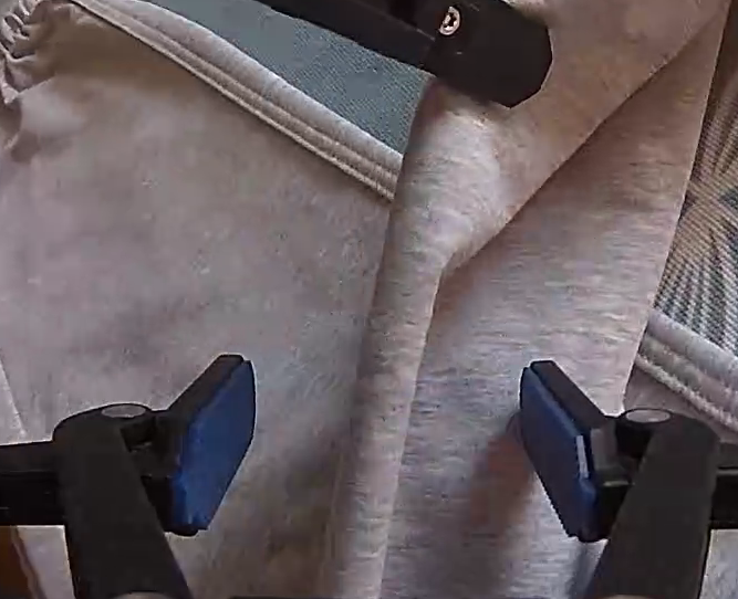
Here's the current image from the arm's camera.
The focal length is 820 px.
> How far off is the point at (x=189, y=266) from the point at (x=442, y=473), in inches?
Around 5.7 in.
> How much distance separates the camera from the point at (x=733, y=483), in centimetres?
Close to 9.2 cm.
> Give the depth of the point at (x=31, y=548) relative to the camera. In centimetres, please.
I'd say 27.6 cm.
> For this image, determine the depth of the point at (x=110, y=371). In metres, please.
It's about 0.293 m away.
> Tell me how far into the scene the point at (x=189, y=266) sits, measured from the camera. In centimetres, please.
Approximately 29.0 cm.
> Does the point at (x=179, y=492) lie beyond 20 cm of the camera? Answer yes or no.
no
